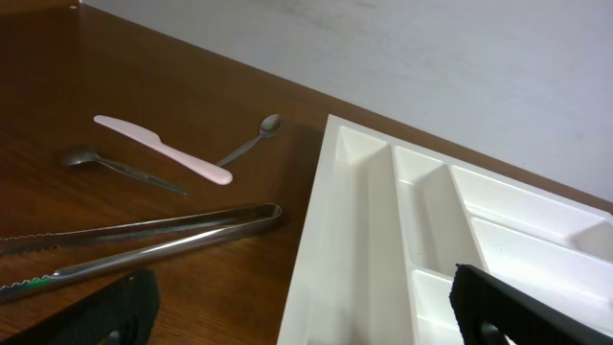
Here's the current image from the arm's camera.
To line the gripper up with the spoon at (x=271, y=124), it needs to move 5.4 cm left.
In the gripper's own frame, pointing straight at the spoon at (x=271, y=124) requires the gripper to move down.
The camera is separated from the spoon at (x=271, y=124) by 46.2 cm.
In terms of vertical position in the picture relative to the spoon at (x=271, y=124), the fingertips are further down.
